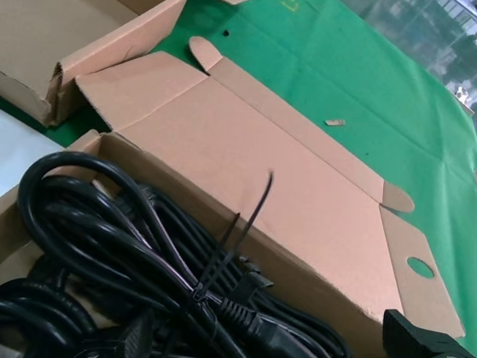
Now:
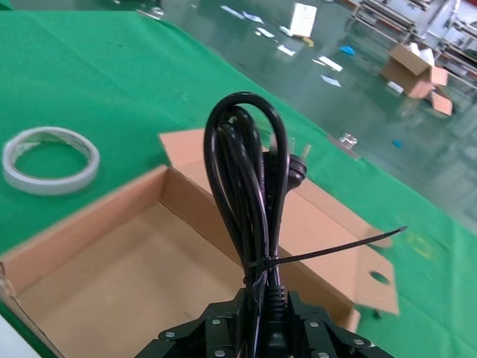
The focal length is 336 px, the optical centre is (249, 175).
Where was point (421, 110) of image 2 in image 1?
out of view
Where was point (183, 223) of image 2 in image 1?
out of view
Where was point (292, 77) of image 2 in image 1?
out of view
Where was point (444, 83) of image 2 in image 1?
out of view
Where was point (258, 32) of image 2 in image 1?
out of view
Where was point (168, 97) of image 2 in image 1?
out of view
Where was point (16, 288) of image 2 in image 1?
out of view
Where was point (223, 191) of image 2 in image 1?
moved
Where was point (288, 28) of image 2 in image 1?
out of view
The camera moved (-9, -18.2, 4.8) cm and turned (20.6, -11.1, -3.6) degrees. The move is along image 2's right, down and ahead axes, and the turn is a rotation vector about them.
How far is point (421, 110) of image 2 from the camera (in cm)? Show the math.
Same point in image 1: out of view, so can't triangulate
Estimated depth ~ 401.6 cm
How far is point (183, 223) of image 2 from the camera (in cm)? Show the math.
Same point in image 1: out of view, so can't triangulate
Estimated depth ~ 37.4 cm
